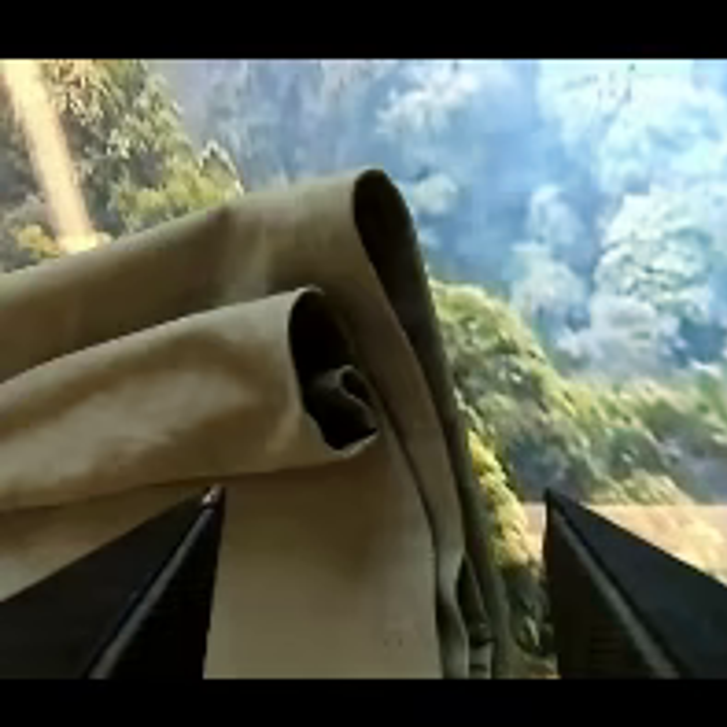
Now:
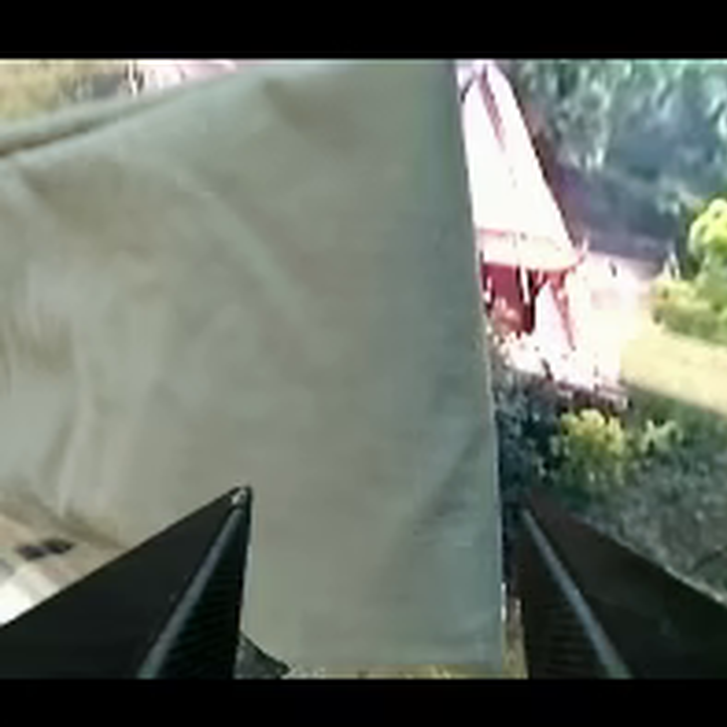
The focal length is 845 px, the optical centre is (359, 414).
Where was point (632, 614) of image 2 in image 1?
on the gripper
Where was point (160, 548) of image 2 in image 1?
on the gripper
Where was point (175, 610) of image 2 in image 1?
on the gripper
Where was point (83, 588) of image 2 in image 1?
on the gripper
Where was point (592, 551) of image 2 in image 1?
on the gripper
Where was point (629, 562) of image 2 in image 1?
on the gripper
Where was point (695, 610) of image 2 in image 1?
on the gripper
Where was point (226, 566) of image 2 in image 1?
on the gripper
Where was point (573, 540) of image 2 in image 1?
on the gripper
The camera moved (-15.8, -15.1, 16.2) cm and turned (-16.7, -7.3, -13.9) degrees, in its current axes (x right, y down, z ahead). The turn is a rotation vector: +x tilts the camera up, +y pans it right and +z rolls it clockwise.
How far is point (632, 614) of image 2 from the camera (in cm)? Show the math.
Match in image 1: it moves with the camera, so can't triangulate
Depth ~ 11.4 cm
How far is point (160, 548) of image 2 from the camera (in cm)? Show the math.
Match in image 1: it moves with the camera, so can't triangulate
Depth ~ 13.5 cm
